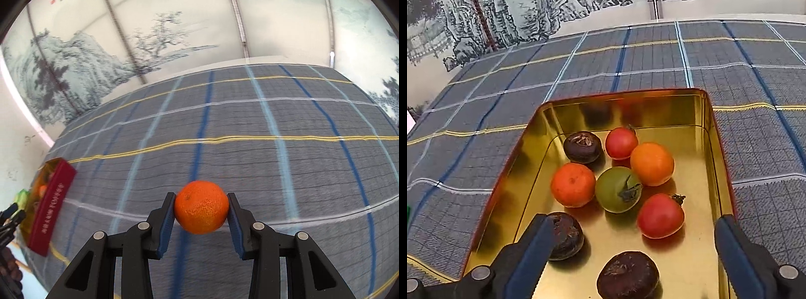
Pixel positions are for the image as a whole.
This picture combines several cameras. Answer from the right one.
### From this photo, how wide is the green tomato at (619, 189)? Reply in plain English.
To grasp the green tomato at (619, 189), the gripper must open about 0.036 m.

